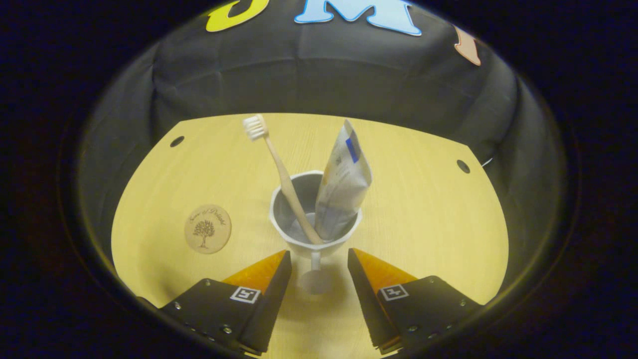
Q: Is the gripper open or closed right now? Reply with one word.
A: Open
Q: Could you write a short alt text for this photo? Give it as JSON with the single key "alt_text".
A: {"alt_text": "A gripper facing a cup that holds a toothbrush and a tube, with a round coaster nearby on a light wooden table."}
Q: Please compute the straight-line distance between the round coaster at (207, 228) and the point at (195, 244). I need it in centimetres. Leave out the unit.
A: 3.9
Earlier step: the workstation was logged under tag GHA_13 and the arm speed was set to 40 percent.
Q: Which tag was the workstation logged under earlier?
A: Tag GHA_13
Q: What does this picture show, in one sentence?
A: A fisheye view shows a gripper's two jaws in front of a cup holding a toothbrush and a tube on a light wooden table, with a round tree-printed coaster to the left.
